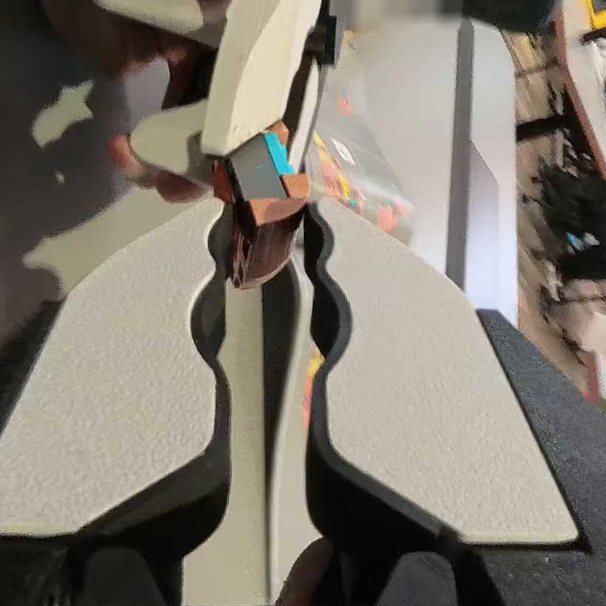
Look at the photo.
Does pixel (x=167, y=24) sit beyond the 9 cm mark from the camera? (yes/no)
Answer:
Yes.
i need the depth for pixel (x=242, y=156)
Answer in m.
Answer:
About 0.136 m.
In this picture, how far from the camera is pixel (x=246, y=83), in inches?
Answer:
The camera is 5.2 in from pixel (x=246, y=83).
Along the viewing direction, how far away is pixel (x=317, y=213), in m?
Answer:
Maybe 0.120 m.
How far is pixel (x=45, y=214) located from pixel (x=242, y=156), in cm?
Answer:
Around 12.0 cm.
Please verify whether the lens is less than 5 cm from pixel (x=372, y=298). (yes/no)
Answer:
No.
